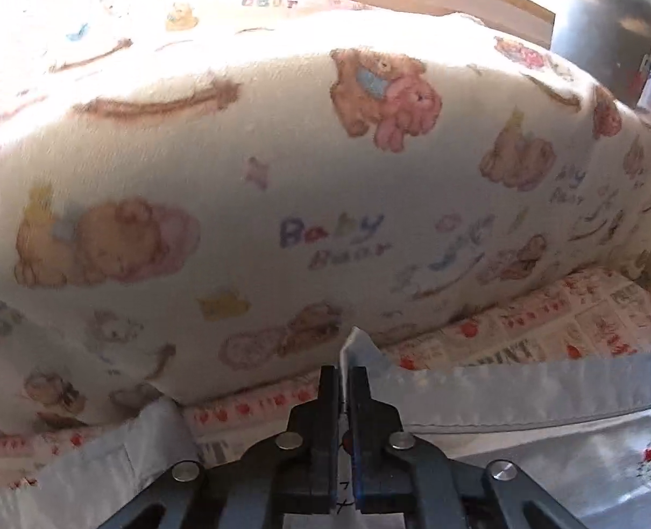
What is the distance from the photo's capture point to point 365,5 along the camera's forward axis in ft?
0.45

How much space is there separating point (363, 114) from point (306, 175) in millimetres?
24

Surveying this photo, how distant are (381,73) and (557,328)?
196 millimetres

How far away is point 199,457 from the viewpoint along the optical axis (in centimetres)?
12.4

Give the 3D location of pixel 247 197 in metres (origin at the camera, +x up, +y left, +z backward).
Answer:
(0.019, 0.022, -0.090)

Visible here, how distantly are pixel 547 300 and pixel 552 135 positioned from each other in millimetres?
126

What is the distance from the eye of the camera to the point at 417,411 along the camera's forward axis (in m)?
0.14

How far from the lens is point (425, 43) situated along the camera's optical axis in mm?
90

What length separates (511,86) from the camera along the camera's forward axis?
3.85 inches

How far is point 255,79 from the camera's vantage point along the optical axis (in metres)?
0.07

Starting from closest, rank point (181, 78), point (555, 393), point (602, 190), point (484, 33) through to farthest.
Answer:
point (181, 78) < point (484, 33) < point (555, 393) < point (602, 190)

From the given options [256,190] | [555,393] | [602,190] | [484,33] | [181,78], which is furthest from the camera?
[602,190]

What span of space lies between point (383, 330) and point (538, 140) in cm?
11.9

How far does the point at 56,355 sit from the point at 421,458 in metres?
0.15

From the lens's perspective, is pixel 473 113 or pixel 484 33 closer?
pixel 473 113

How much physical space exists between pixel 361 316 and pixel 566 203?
5.58 inches

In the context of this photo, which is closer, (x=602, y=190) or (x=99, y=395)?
(x=99, y=395)

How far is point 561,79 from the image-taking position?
10.7cm

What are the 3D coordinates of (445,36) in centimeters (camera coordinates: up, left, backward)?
(9.1, -4.6, -10.2)

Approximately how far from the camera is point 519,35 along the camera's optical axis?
0.18 m

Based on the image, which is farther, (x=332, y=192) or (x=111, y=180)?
(x=332, y=192)

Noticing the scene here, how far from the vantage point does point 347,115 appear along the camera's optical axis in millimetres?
87

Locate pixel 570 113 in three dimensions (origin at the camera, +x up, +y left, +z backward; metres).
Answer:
(0.076, -0.115, -0.114)
